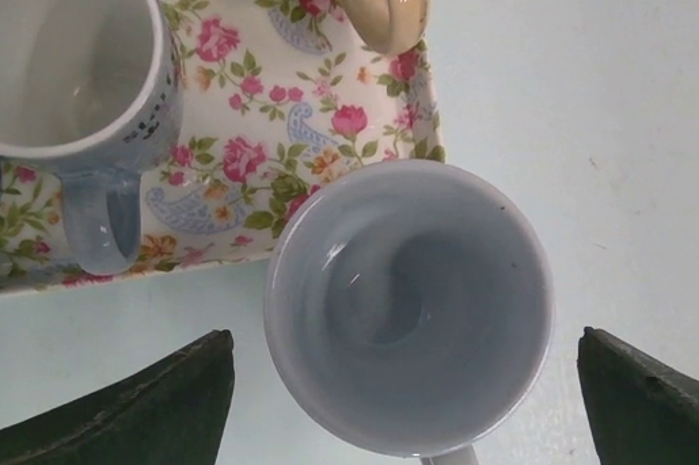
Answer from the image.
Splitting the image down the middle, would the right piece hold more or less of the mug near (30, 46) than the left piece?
less
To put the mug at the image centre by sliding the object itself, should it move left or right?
right
